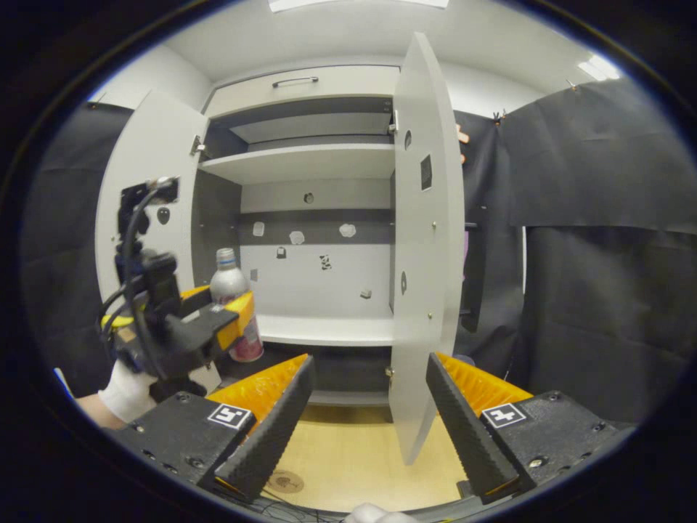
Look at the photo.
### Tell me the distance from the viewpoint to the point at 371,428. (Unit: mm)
approximately 458mm

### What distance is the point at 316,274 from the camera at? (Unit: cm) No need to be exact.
approximately 71cm

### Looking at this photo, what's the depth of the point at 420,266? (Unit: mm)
approximately 261mm

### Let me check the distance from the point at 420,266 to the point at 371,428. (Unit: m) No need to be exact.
approximately 0.53m

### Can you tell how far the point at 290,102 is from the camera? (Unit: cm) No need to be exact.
approximately 43cm

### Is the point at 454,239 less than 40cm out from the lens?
yes

